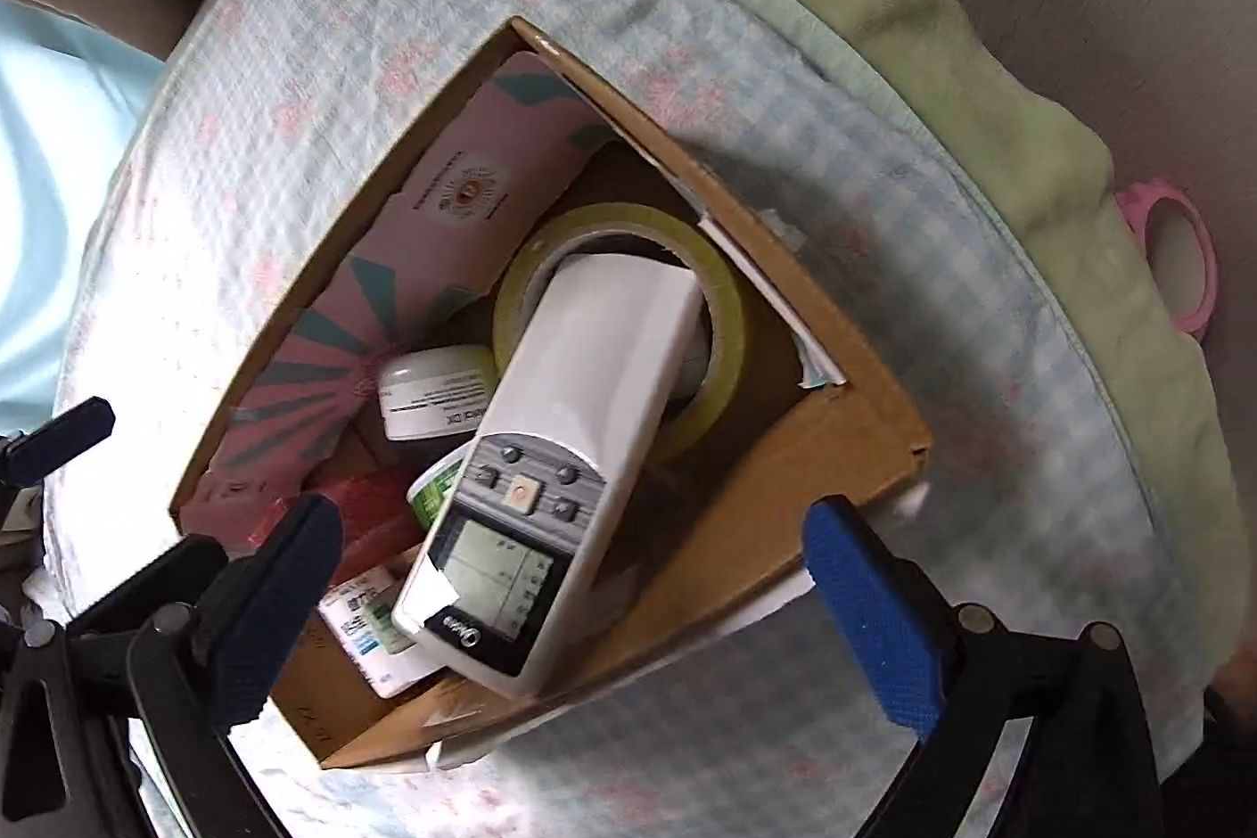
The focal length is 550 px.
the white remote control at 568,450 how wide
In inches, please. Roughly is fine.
Somewhere near 2 in.
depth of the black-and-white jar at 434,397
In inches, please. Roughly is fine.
Estimated at 9 in.
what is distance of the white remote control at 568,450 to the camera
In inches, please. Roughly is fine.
Approximately 7 in.
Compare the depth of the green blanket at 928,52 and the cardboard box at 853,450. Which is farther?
The green blanket, by depth.
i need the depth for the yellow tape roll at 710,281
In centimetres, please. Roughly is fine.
18 cm or so.
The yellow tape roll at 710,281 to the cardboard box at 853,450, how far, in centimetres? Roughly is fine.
Estimated: 7 cm.
